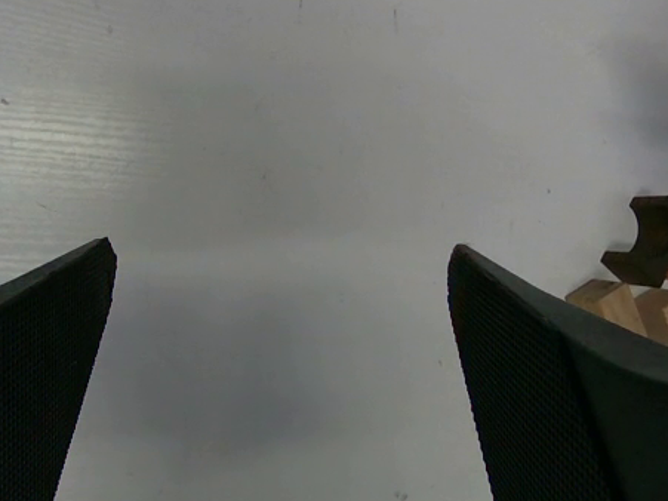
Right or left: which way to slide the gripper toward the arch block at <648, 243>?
right

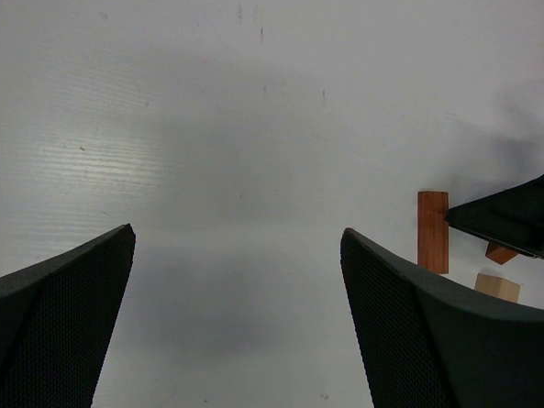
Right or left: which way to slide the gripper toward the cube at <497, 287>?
right

